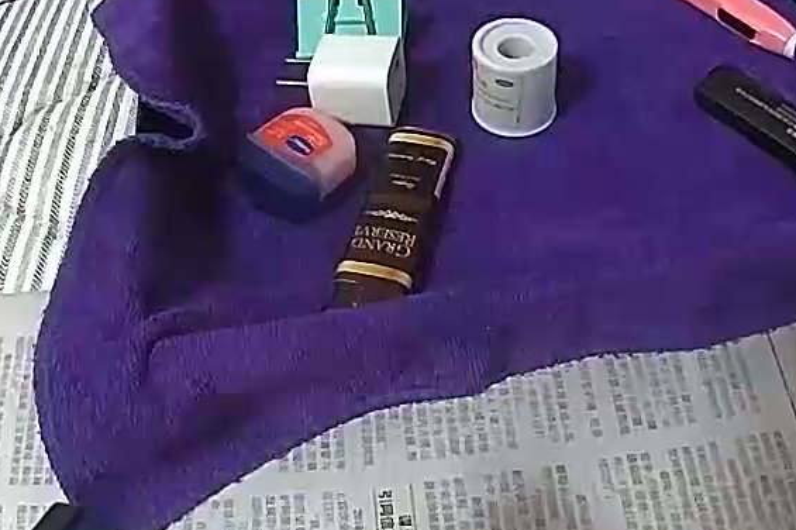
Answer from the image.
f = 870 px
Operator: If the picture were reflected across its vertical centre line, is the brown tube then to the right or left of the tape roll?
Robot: Right.
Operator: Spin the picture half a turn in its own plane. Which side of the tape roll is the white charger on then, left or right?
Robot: Right.
